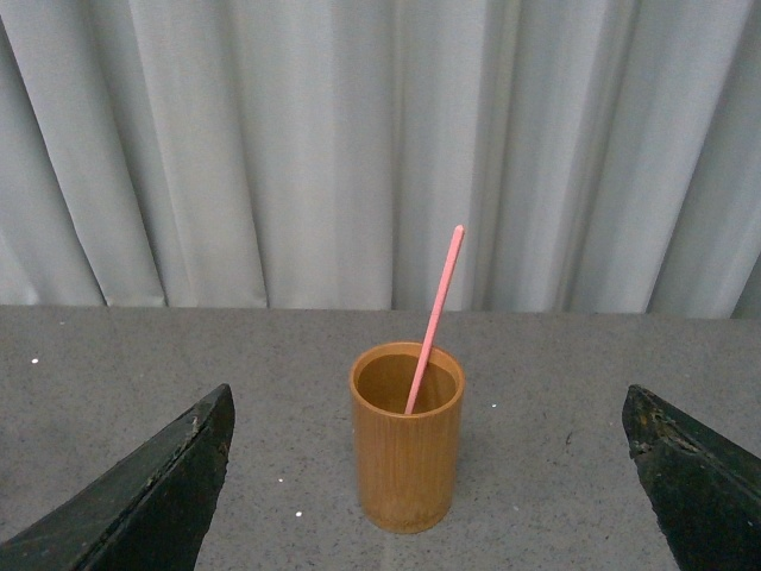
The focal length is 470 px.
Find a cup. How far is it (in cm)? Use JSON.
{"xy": [406, 452], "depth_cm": 32.3}
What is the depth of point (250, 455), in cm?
43.7
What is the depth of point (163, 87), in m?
0.487
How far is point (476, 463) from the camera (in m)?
0.429
